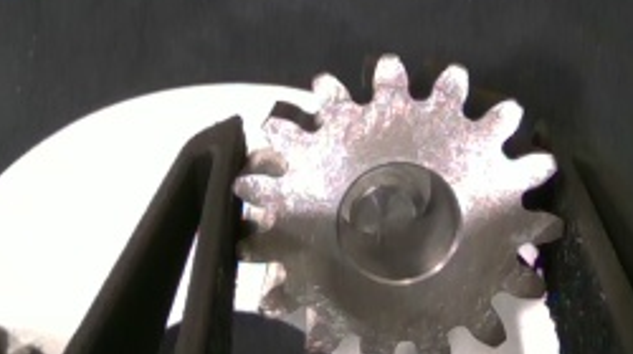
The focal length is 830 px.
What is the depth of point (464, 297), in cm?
10.7
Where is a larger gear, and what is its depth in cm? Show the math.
Position in the image: (393, 221)
Endpoints: (386, 56), (409, 339)
Apparent span = √((409 - 386)² + (339 - 56)²) = 284 px
Real span ≈ 3.7 cm
Distance from the camera = focal length · real span / apparent span = 830 · 3.7 / 284 = 10.8 cm
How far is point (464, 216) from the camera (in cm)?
10.6
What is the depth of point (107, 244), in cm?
15.3
